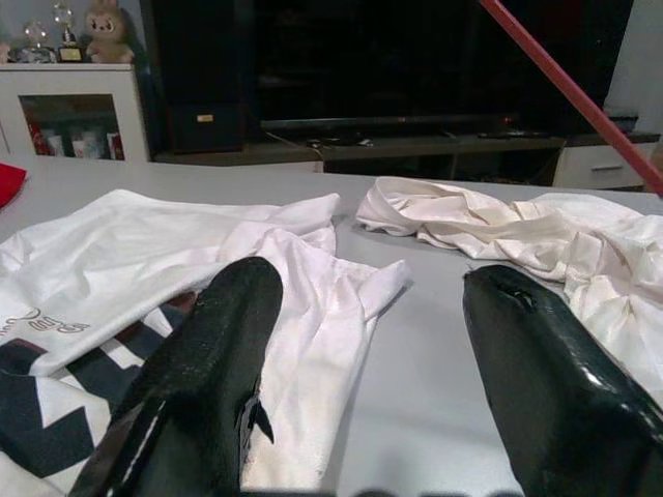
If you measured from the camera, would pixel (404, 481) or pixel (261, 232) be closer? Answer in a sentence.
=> The closer one is pixel (404, 481).
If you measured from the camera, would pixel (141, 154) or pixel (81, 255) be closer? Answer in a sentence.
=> The closer one is pixel (81, 255).
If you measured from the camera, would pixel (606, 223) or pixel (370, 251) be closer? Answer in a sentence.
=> The closer one is pixel (370, 251).
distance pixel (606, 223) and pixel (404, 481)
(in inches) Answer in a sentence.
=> It comes to 18.7 inches.
